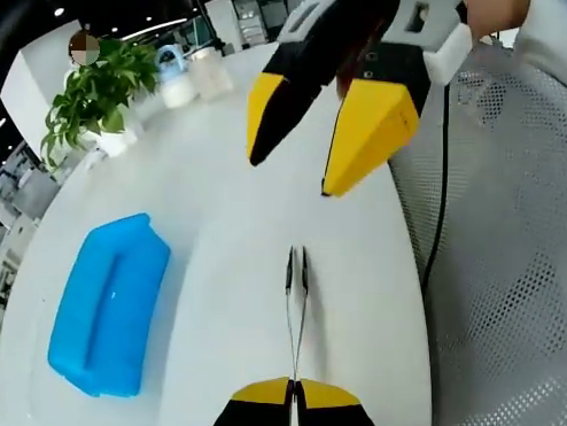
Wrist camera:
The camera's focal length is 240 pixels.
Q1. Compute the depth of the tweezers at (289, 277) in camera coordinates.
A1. About 17.9 centimeters from the camera.

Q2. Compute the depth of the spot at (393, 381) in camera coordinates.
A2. About 11.1 centimeters from the camera.

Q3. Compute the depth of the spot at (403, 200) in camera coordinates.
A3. About 20.8 centimeters from the camera.

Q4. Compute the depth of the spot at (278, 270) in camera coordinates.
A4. About 18.8 centimeters from the camera.

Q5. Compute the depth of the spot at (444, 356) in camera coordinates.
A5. About 11.3 centimeters from the camera.

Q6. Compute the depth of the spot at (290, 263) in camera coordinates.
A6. About 18.7 centimeters from the camera.

